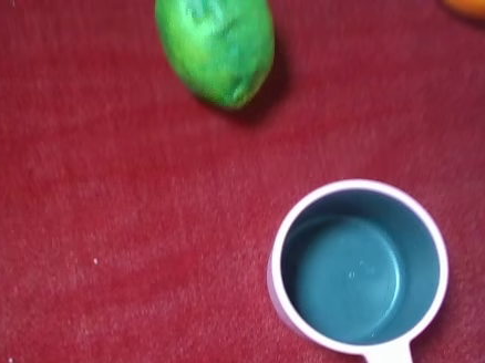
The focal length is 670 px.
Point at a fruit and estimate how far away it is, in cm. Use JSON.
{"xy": [217, 41], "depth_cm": 35.1}
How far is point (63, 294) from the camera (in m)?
0.385
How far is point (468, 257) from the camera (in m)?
0.395
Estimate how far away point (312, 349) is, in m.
0.384
